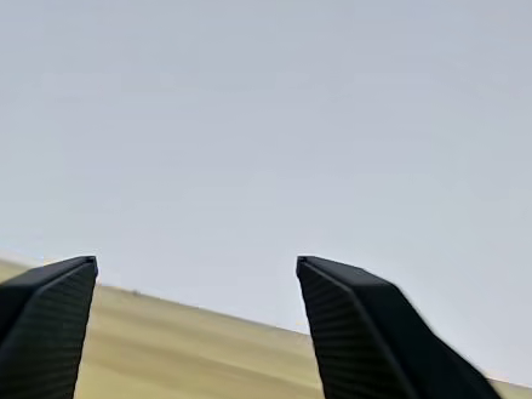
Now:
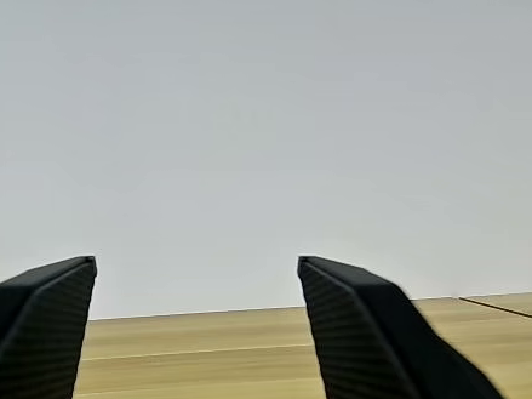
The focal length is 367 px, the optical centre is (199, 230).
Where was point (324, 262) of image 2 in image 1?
on the gripper
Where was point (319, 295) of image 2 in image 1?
on the gripper
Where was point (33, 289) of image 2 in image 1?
on the gripper
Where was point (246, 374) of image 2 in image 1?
out of view
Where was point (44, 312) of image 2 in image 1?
on the gripper
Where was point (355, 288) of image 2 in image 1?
on the gripper
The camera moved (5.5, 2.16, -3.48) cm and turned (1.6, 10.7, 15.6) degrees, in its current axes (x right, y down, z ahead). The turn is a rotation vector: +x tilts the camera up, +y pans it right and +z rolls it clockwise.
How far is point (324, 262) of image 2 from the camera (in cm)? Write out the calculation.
Match in image 1: it moves with the camera, so can't triangulate
Depth ≈ 9.3 cm
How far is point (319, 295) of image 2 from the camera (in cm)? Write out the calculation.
Match in image 1: it moves with the camera, so can't triangulate
Depth ≈ 8.8 cm
